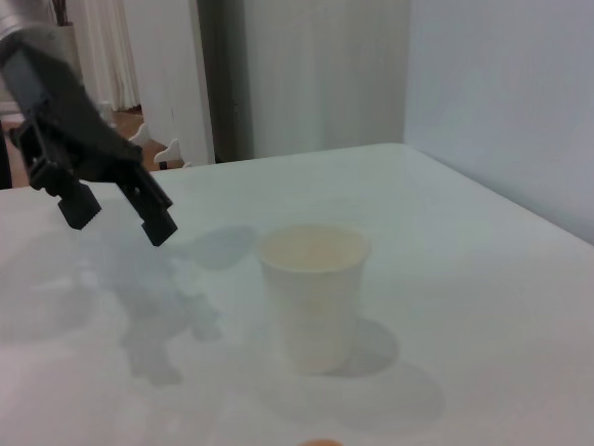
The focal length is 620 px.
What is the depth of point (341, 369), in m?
0.405
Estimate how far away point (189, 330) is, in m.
0.444
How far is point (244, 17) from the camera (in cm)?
163.3
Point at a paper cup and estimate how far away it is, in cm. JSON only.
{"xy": [326, 314], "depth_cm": 37.5}
